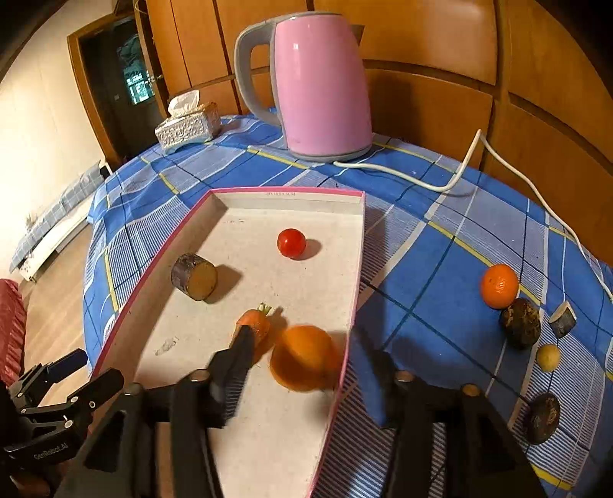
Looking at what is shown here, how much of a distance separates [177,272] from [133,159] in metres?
0.799

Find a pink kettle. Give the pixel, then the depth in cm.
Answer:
(318, 88), 24.4 cm

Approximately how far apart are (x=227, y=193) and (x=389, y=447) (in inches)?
11.50

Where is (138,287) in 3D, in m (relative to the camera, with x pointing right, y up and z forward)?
(-0.151, -0.019, 0.180)

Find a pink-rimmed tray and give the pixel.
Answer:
(356,245)

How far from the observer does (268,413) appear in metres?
0.130

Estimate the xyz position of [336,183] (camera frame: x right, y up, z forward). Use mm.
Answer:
(45, 106, 284)

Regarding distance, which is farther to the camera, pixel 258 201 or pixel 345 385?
pixel 258 201

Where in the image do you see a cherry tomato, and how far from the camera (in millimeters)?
[291,242], 200 millimeters

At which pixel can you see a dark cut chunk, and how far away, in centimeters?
[194,277], 17.6 centimeters

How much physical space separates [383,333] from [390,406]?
10.0 cm

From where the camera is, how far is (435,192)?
0.849 feet

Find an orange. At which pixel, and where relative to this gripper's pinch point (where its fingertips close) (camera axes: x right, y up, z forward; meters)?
(307, 356), offset (0.002, -0.012, -0.009)

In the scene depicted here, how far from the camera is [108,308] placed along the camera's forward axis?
20.6 cm

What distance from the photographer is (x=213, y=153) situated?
1.472 ft

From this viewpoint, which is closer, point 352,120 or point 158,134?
point 352,120

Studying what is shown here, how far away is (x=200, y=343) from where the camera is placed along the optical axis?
0.168 metres

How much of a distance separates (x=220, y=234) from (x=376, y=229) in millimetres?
168

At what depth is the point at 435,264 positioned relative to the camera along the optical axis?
0.633 feet

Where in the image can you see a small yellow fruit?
(548, 358)

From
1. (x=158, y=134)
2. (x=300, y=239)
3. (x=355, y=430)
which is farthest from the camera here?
(x=158, y=134)

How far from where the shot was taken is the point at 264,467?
106 millimetres

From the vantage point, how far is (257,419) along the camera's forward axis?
0.420 ft
